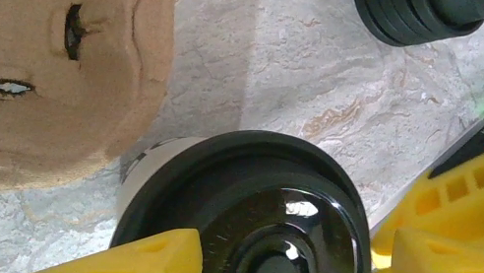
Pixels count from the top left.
> In the gripper's camera frame: up or down to point at the tan pulp carrier at <60, 26>?
Camera frame says up.
> lateral delta fingertips to the tan pulp carrier at <60, 26>
I need it in inches.
Maybe 3.6 in to the left.
> Sideways move to line up with the black lid at <267, 204>, please. I need it in inches.
My estimate is 0.3 in to the left.
> How much more must the gripper move forward for its fingers to be level with the tan pulp carrier at <60, 26>? I need it in inches.
Something like 3.1 in.
> How far does the hand need to go straight ahead to be even with the black lid at <267, 204>? I need it in inches.
Looks like 0.6 in.
